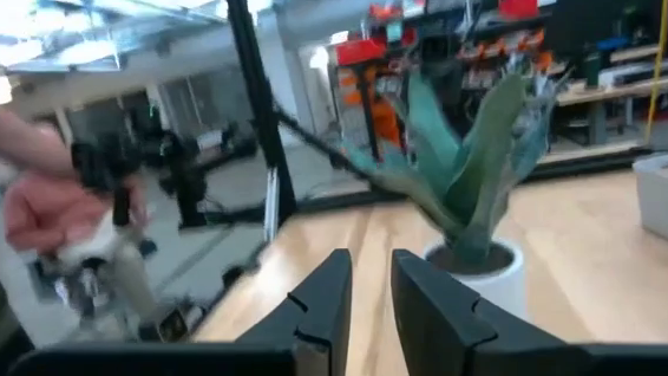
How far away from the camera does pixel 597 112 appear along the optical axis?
2321 mm

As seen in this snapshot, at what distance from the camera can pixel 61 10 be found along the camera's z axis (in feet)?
14.10

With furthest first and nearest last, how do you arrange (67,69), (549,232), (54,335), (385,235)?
(67,69), (54,335), (385,235), (549,232)

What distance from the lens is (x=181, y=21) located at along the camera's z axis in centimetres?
473.4

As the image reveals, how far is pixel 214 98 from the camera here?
5.00 metres

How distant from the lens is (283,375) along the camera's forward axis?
0.112 ft

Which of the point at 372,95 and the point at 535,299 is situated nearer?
the point at 535,299

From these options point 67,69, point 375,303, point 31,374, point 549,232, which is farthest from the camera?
point 67,69

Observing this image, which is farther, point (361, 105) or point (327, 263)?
point (361, 105)

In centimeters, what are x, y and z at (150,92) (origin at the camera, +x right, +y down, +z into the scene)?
(-232.6, -120.1, 481.7)

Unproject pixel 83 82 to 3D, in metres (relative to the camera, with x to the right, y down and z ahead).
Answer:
(-3.034, -1.276, 4.577)

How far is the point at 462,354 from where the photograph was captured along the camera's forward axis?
60mm

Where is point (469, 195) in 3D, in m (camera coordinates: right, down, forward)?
(0.107, 0.006, 0.302)

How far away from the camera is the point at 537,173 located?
72.9cm

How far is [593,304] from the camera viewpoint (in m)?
0.37

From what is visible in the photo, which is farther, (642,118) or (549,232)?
(642,118)

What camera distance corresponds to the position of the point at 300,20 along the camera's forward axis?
4742mm

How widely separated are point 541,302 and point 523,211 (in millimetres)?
263

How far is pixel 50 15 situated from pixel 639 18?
6241 mm

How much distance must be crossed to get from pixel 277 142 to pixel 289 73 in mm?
4371

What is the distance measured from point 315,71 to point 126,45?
7.610 feet

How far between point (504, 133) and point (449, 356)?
0.728 ft

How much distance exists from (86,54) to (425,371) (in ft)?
18.56
